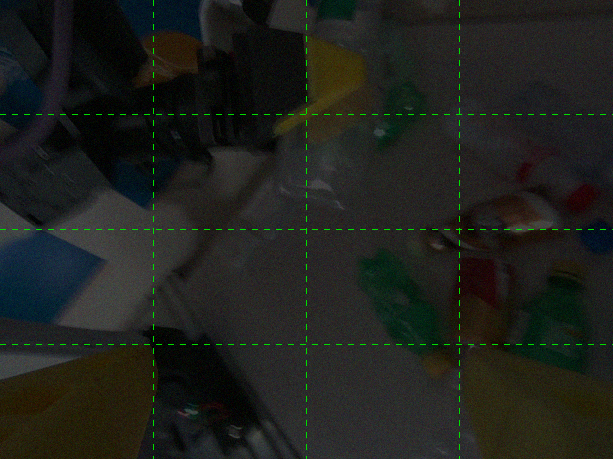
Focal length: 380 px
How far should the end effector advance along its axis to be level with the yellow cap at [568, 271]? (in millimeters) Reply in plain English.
226mm or so.

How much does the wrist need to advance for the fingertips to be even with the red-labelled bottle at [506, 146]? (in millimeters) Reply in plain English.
370mm or so.

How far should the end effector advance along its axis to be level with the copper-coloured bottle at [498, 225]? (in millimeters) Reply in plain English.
288mm more.

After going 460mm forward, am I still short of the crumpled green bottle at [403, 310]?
No.

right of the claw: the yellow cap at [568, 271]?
Yes.

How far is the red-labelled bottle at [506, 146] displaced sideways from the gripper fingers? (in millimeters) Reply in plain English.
From here, 232mm right.

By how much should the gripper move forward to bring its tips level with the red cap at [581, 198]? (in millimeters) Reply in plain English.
About 294mm.

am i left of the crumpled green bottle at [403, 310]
Yes.

